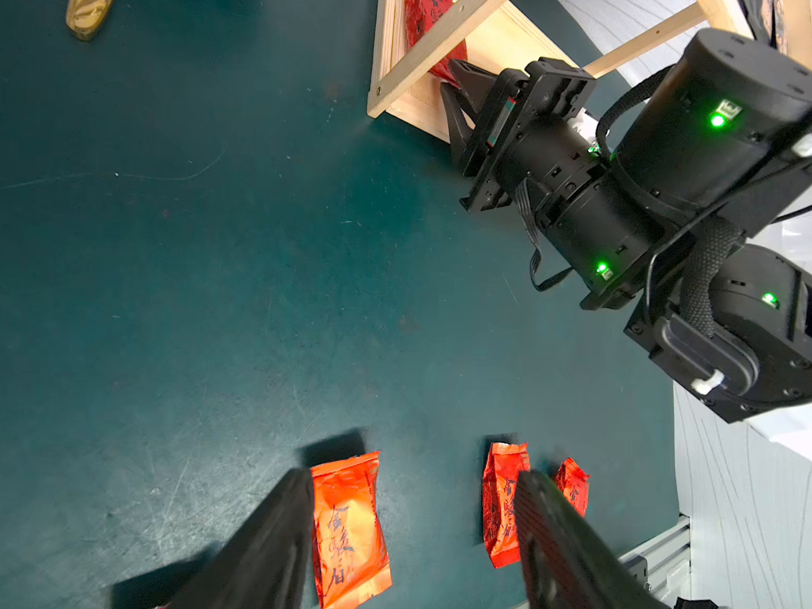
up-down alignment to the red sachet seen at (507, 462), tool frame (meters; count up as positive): -0.212
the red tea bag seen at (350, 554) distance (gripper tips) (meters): 0.195
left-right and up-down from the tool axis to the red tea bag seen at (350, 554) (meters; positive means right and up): [-0.045, -0.173]
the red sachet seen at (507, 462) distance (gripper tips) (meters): 0.291
